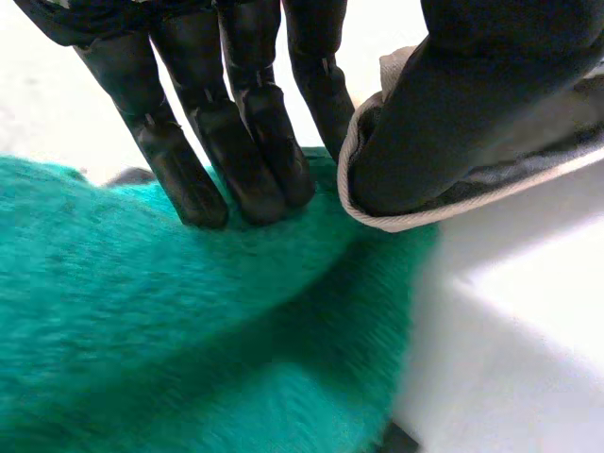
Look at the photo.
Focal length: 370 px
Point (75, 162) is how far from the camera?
~507 mm
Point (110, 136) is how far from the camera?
~523 mm
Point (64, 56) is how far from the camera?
~480 mm
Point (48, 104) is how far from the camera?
~480 mm
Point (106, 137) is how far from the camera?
~521 mm
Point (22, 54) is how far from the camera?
~457 mm
